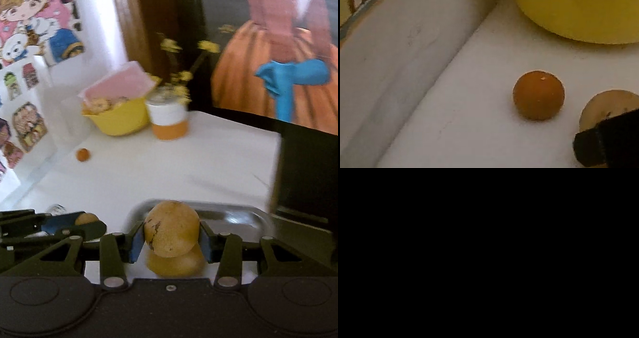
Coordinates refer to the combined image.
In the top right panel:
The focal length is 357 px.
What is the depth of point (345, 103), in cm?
14.1
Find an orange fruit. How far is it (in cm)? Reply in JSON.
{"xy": [538, 96], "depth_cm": 21.5}
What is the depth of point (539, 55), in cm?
28.5
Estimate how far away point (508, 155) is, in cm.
20.1
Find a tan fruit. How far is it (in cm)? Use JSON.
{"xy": [612, 103], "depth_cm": 18.6}
